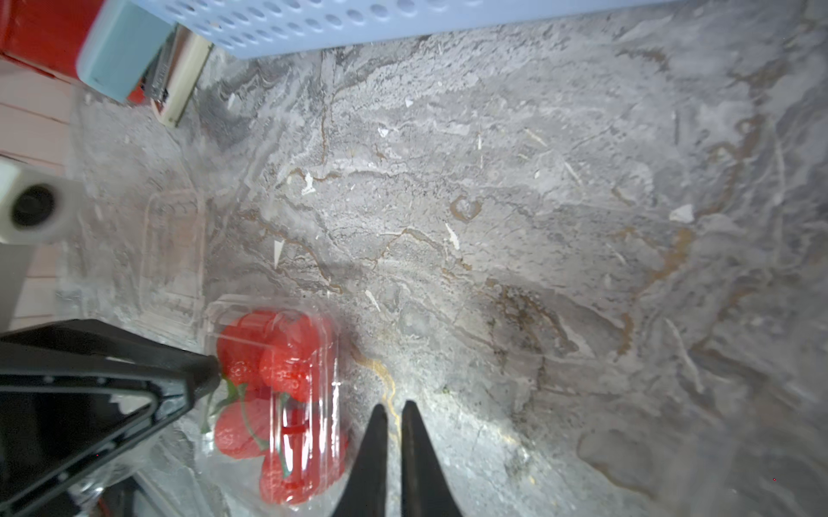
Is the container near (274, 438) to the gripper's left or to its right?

left

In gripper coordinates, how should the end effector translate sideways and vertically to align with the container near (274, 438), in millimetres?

64 millimetres left, 57 millimetres down

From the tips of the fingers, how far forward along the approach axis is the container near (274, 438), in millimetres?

roughly 30 millimetres

